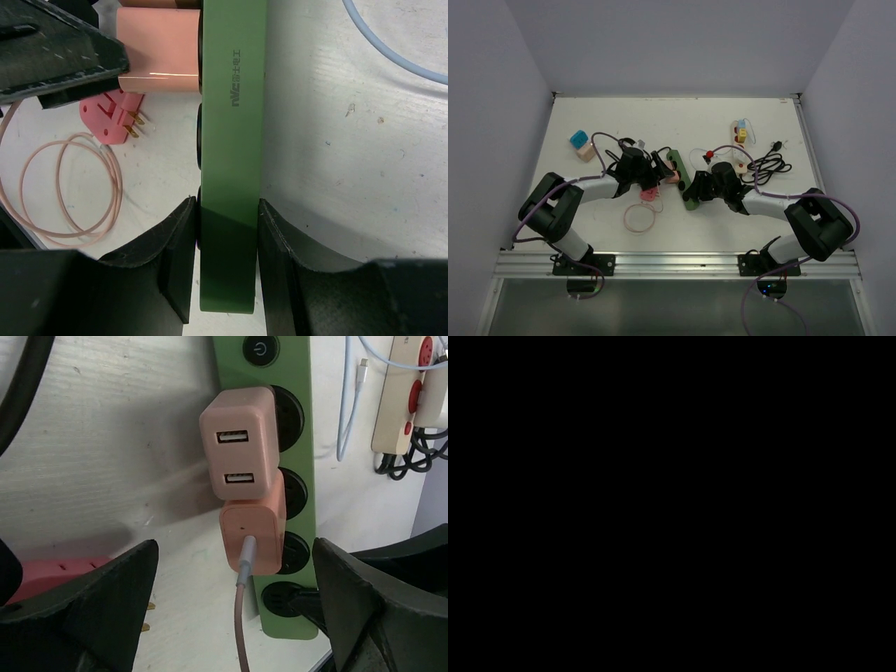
For the fingertips, which is closer: the salmon plug @ (251, 533) or the paler pink charger @ (241, 444)? Return JSON.
=> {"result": "salmon plug"}
what sideways move puts the gripper in line with the round black power button @ (262, 348) in centimetres? Return JSON. Positive means right.
=> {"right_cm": 1.3}
how far forward along the approach axis is the round black power button @ (262, 348) relative to the finger tips
Measure in centimetres. Return JSON.
=> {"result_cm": 6.3}
